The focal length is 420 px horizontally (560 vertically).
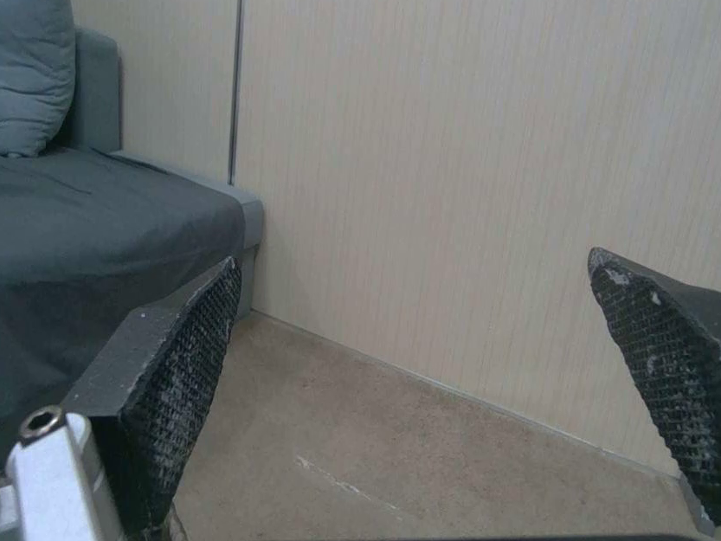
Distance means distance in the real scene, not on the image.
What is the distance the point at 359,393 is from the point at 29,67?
108.4 cm

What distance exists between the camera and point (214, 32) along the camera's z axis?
1186mm

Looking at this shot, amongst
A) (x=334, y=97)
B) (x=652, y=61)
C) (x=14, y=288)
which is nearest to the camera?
(x=14, y=288)

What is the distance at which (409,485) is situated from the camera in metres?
0.829

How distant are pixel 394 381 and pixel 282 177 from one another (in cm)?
52.1

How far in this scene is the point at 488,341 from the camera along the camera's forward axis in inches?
41.74

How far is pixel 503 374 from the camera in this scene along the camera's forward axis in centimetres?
106.3

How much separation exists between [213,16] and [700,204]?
1.235 meters

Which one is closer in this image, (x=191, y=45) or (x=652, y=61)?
(x=652, y=61)

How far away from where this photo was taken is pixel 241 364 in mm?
1074

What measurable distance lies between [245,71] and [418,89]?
0.495 meters

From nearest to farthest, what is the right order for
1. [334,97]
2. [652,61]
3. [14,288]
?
[14,288], [652,61], [334,97]

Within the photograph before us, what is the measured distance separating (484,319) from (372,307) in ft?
0.986

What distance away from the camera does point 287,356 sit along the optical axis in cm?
114.0

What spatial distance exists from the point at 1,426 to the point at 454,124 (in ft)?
3.060

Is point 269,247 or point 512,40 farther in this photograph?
point 269,247

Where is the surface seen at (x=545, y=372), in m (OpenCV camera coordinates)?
(0.454, 0.189, 1.020)

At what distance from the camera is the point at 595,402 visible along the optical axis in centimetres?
98.6

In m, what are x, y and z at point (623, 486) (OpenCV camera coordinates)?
(0.588, 0.362, 0.922)

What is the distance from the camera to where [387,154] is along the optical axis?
3.498 ft

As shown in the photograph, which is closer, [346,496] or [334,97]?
[346,496]

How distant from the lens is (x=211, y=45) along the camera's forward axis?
119.9cm

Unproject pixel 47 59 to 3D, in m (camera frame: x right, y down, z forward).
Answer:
(-0.841, -0.426, 1.160)
